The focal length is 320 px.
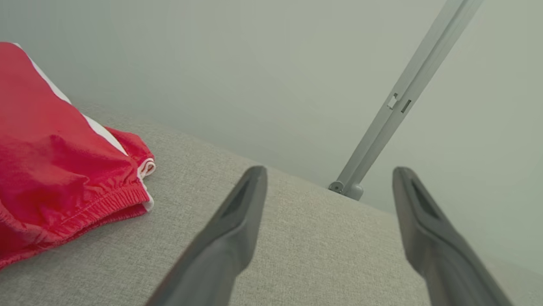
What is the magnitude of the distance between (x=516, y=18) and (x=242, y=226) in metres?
0.805

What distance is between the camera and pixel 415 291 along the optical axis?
1.141 feet

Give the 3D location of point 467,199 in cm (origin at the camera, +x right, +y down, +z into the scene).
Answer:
(54.5, 13.0, 81.7)

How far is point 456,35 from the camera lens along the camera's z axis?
0.635m

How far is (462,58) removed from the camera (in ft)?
2.150

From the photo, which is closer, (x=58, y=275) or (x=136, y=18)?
(x=58, y=275)

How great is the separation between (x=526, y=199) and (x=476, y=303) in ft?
3.331

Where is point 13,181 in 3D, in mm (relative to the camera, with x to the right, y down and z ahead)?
(-160, 18, 218)

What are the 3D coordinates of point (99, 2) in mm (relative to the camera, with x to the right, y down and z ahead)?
(-331, -291, 667)

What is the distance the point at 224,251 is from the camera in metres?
0.078

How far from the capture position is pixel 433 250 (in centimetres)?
7.1

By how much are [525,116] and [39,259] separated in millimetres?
922

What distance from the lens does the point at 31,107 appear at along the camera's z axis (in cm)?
26.4

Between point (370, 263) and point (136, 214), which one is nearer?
point (136, 214)

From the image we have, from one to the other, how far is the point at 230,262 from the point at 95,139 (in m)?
0.270

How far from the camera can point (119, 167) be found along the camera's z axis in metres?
0.289

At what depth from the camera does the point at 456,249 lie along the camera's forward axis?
6.8 cm

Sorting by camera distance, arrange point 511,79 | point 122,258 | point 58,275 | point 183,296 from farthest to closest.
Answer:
1. point 511,79
2. point 122,258
3. point 58,275
4. point 183,296

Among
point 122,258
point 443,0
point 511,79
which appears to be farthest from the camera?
point 511,79

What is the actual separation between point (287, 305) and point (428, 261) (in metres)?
0.228

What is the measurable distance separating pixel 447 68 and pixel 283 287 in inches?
24.54

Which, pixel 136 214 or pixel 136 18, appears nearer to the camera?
pixel 136 214

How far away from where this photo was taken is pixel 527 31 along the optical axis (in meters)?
0.616
